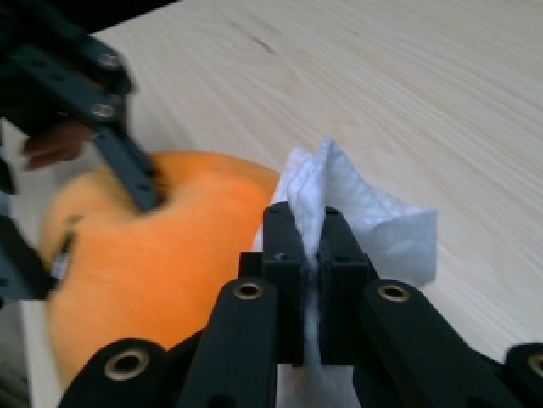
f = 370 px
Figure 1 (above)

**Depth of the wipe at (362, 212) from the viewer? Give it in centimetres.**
10.3

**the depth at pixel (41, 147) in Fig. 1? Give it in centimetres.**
18.7

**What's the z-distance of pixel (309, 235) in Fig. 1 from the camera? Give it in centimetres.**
8.8

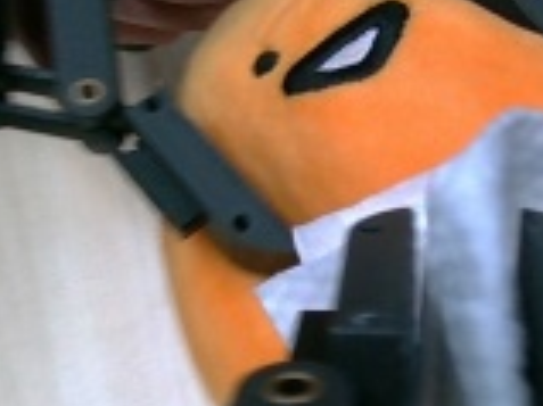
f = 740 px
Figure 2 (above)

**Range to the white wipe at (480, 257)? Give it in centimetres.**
8.8

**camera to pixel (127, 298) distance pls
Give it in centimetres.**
22.9

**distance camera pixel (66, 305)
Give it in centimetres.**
23.2

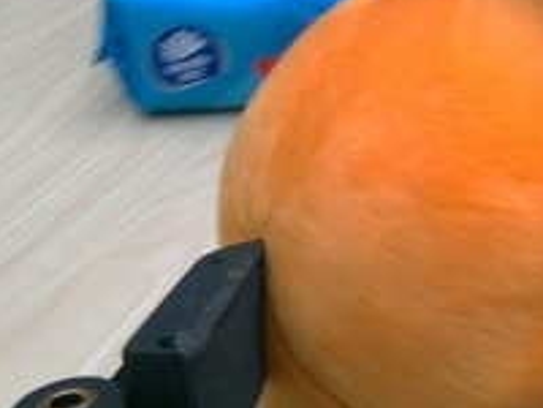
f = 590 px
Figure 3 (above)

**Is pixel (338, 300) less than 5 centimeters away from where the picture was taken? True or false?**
false

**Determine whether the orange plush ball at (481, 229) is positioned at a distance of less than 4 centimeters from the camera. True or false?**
false

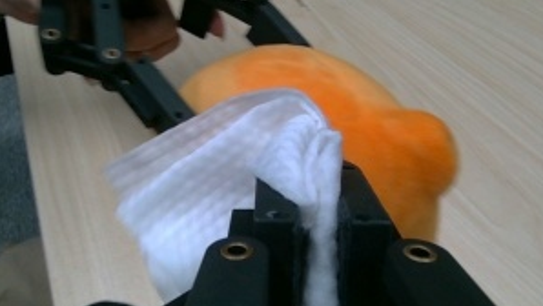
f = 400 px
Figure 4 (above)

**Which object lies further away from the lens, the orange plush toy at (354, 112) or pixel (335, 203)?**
orange plush toy at (354, 112)

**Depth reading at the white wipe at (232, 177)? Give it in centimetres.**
9.9

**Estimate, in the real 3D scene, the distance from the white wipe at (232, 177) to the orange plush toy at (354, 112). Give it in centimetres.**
4.0

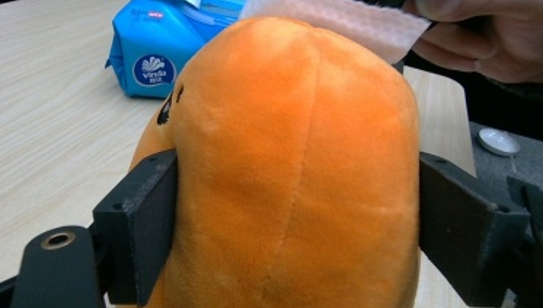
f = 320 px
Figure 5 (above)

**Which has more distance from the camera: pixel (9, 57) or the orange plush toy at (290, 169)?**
pixel (9, 57)

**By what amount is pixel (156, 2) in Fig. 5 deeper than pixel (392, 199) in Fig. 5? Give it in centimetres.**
18.5

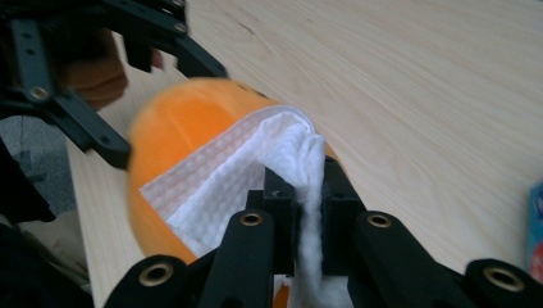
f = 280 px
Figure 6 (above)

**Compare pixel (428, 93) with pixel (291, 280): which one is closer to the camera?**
pixel (291, 280)

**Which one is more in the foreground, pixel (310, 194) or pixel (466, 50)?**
pixel (310, 194)

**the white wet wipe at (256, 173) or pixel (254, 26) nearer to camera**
white wet wipe at (256, 173)

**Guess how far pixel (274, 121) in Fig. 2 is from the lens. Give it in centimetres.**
13.4

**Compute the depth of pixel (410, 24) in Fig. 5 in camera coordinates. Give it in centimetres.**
10.0

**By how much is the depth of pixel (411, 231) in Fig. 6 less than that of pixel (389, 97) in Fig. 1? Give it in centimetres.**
10.2

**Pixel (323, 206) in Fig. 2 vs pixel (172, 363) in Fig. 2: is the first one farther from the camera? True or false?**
false

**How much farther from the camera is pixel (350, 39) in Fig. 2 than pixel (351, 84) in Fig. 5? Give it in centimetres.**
5.6

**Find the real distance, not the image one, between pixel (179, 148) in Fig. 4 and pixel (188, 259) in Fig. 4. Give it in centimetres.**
3.0

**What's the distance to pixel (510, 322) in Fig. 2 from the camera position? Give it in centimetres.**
8.5

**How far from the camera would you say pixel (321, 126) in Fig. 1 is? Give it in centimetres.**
28.3

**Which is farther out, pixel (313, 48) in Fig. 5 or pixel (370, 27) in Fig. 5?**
pixel (370, 27) in Fig. 5

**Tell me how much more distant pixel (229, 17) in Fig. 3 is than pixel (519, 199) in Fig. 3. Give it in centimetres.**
17.9

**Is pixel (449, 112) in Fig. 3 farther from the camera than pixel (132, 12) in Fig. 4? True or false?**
false

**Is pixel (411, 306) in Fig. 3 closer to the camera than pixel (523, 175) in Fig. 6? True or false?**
true

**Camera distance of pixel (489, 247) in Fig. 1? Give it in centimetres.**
20.2

